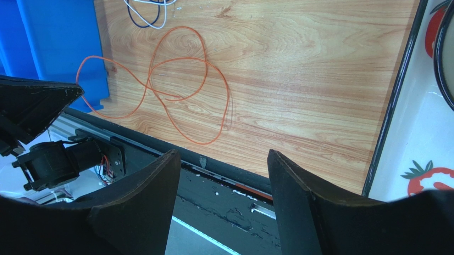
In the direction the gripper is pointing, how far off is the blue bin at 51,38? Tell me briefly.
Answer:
255 mm from the fingertips.
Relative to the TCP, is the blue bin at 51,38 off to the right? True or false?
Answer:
false
